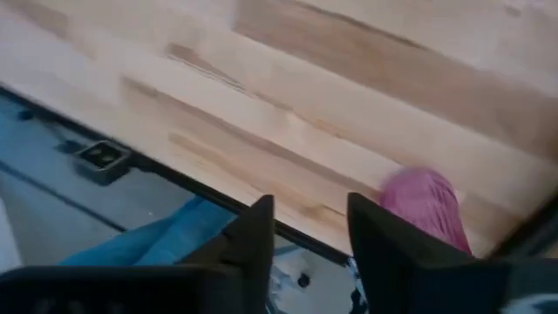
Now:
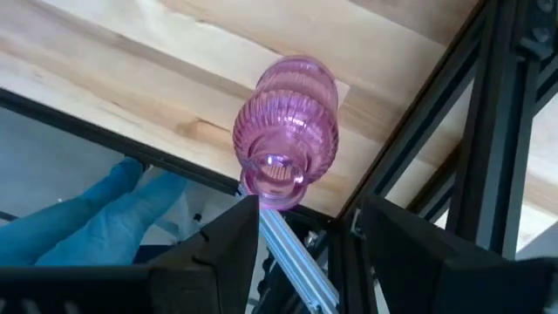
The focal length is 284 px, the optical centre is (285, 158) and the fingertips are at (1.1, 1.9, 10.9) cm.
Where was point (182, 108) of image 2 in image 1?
[311, 197]
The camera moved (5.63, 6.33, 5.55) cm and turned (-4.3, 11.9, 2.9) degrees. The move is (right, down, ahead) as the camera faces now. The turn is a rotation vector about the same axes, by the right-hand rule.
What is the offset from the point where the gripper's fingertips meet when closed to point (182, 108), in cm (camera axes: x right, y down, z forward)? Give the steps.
In image 1: (311, 197)
Lens distortion: small
Corrected for the turn = (311, 197) rotated by (4.3, -11.9, -2.9) degrees = (253, 176)
Shift in x = 253 - 182 = 71 px
Pixels from centre = 253 - 285 = -32 px
Depth = (focal length · move right - pixels from centre · move ahead) / shift = (284 · 5.63 - (-32) · 5.55) / 71 = (1598.92 - (-177.6)) / 71 = 1776.52 / 71 = 25.0 cm
Right of the camera = (x - centre x) · depth / focal length = (182 - 285) · 25.0 / 284 = -9.1 cm
Down from the camera = (y - centre y) · depth / focal length = (108 - 158) · 25.0 / 284 = -4.4 cm
From the fingertips = (right, down, depth) - fingertips = (-9.1, -4.4, 25.0) - (1.1, 1.9, 10.9) = (-10.2, -6.3, 14.1) cm
Between the fingers? no
